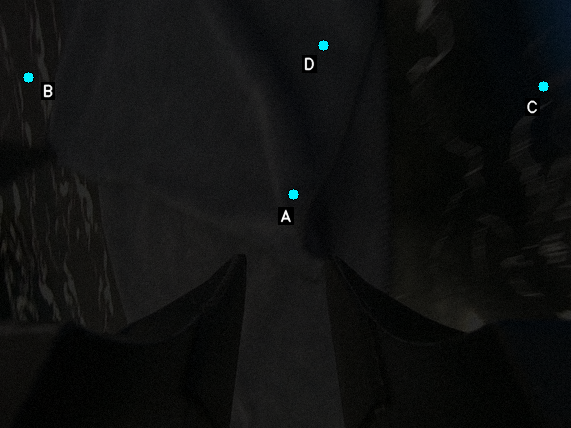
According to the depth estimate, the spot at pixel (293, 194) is 228 millimetres from the camera.
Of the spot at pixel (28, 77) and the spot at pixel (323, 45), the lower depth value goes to the spot at pixel (323, 45).
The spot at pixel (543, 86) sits 156 millimetres from the camera.
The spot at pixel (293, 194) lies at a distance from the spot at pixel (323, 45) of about 91 millimetres.
